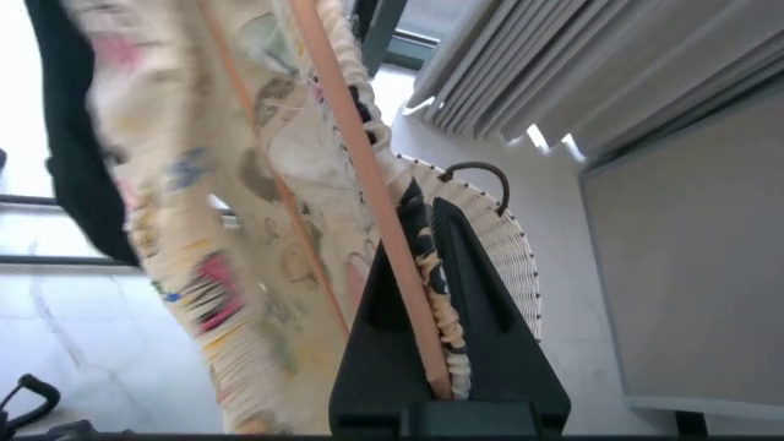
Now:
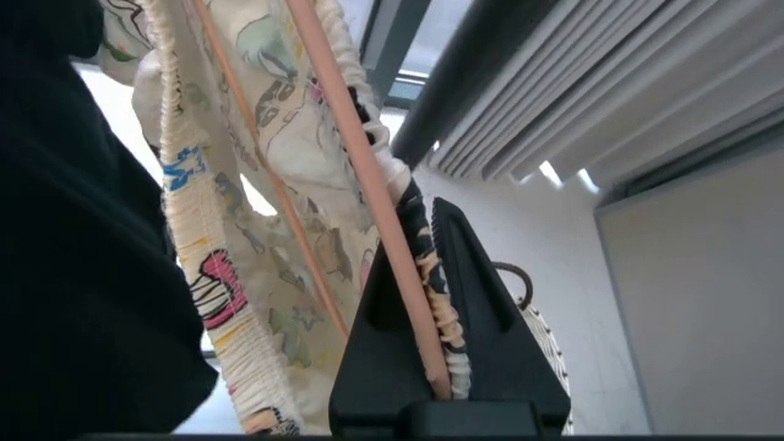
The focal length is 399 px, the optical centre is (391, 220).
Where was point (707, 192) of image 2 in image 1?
[682, 153]
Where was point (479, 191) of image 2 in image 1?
[471, 148]
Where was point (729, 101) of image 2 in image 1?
[703, 63]
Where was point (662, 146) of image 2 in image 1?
[642, 110]
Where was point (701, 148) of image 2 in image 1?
[678, 115]
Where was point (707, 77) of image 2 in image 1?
[682, 36]
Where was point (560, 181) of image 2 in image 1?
[547, 146]
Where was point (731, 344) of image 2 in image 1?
[698, 292]
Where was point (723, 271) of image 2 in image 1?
[693, 224]
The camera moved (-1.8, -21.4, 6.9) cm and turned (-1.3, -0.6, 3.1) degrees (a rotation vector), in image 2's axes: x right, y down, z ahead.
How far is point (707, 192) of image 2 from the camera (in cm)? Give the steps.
Same point in image 1: (682, 153)
Lens distortion: small
With the camera's turn undone = (682, 153) rotated by (1.3, 0.6, -3.1) degrees = (685, 127)
Disparity in y = 127 - 192 = -65 px
Pixels from centre = 127 - 220 = -93 px
Depth = (focal length * move down - pixels from centre * move ahead) / disparity = (399 * (-21.4) - (-93) * 6.9) / (-65) = (-8538.6 - (-641.7)) / (-65) = -7896.9 / (-65) = 121.5 cm
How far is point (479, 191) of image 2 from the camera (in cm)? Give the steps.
Same point in image 1: (471, 148)
Lens distortion: small
With the camera's turn undone = (471, 148) rotated by (1.3, 0.6, -3.1) degrees = (471, 134)
Disparity in y = 134 - 191 = -57 px
Pixels from centre = 134 - 220 = -86 px
Depth = (focal length * move down - pixels from centre * move ahead) / disparity = (399 * (-21.4) - (-86) * 6.9) / (-57) = (-8538.6 - (-593.4)) / (-57) = -7945.2 / (-57) = 139.4 cm
